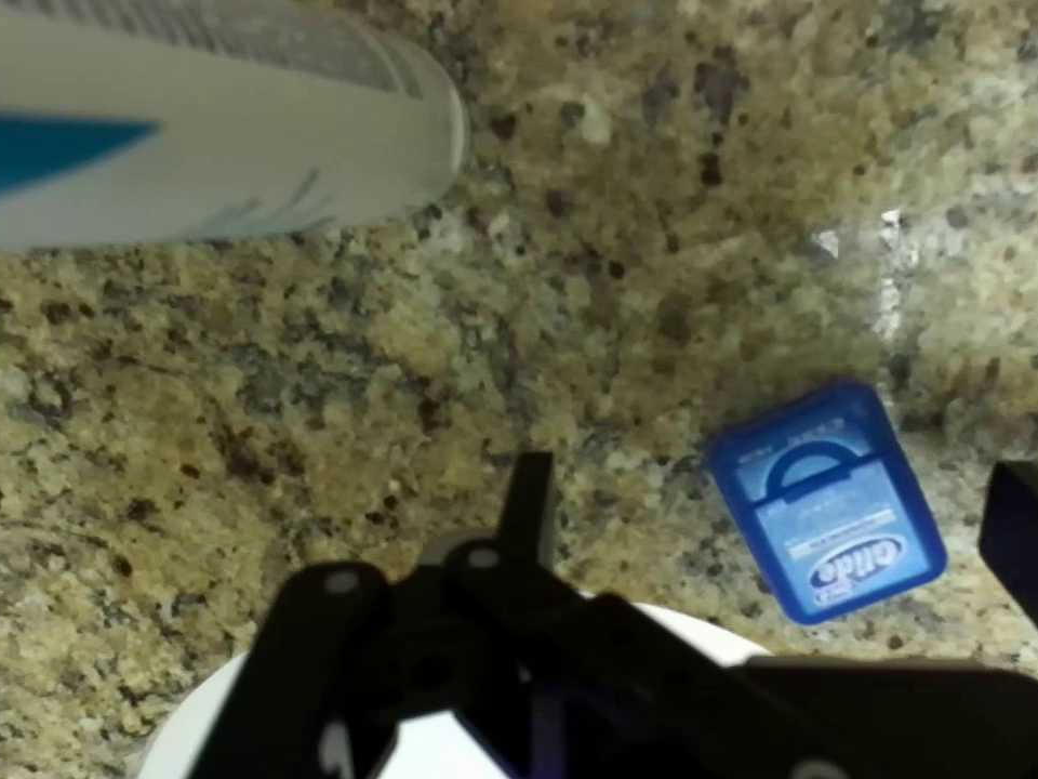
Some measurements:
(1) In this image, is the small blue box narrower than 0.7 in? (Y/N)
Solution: N.
